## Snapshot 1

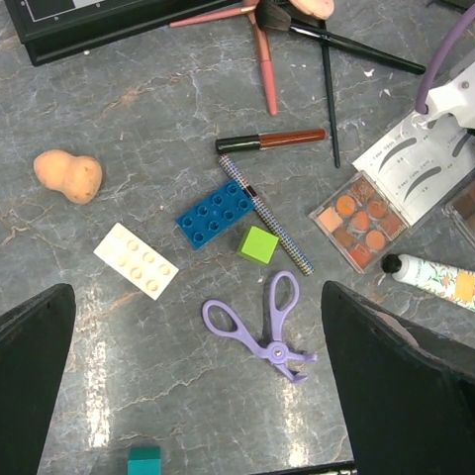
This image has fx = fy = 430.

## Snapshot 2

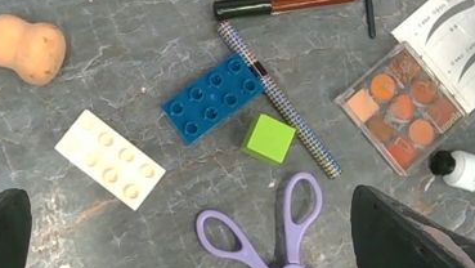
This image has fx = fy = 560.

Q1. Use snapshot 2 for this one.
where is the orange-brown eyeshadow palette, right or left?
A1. Right

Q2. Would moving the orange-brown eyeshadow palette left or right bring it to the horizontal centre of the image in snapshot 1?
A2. Left

